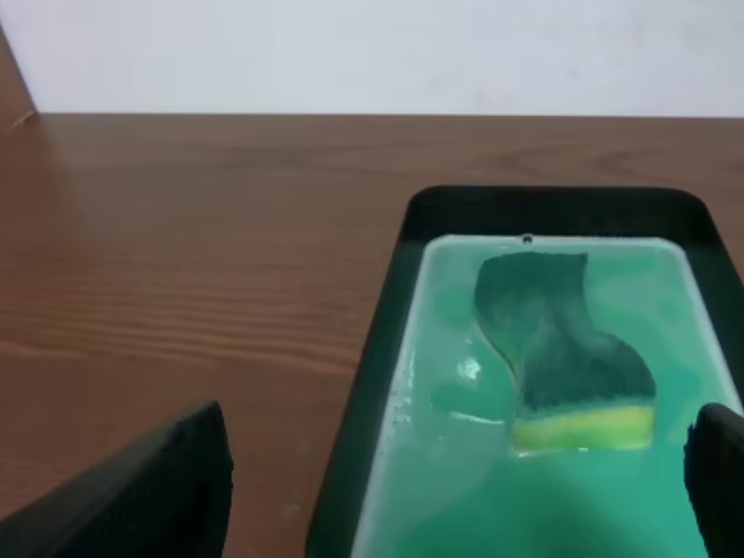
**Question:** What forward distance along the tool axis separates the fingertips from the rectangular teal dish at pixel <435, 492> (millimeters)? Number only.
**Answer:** 113

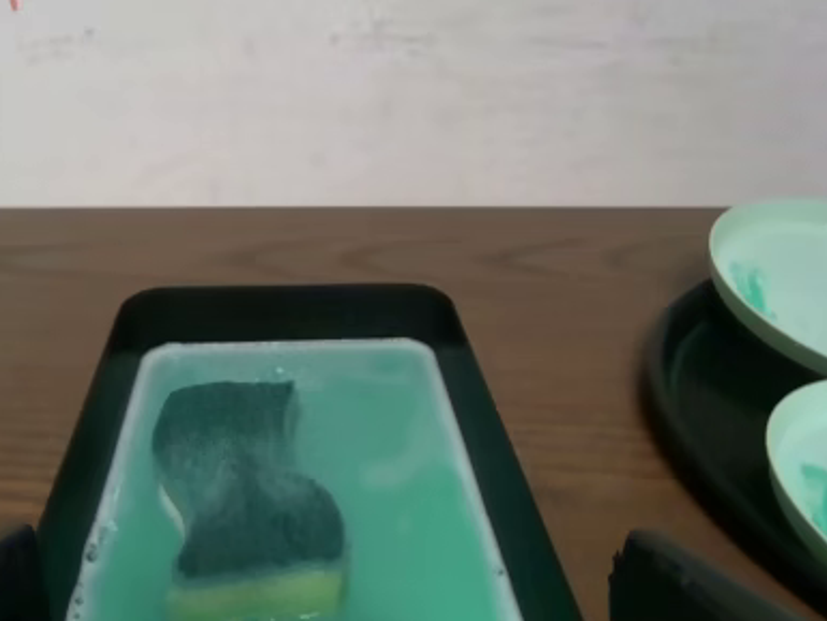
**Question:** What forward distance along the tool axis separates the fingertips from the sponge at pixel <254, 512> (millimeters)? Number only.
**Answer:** 168

